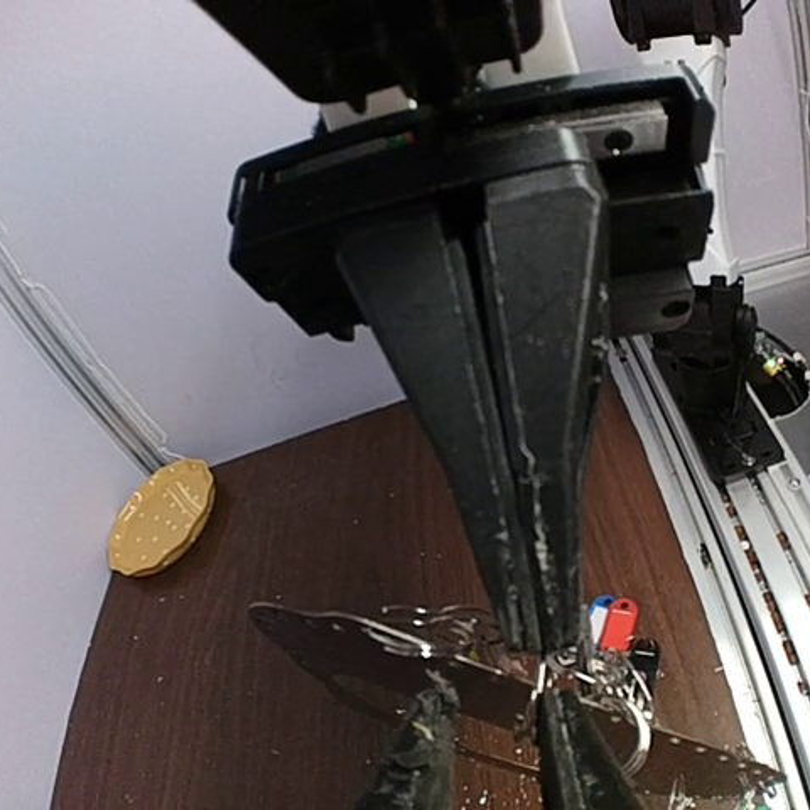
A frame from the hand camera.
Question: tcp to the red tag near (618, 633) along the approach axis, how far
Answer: Roughly 9.0 in

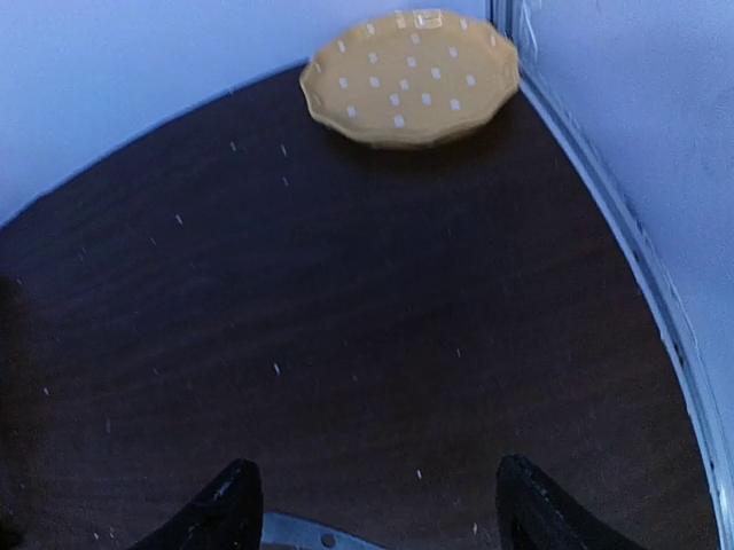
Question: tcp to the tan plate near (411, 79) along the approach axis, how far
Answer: Roughly 11.9 in

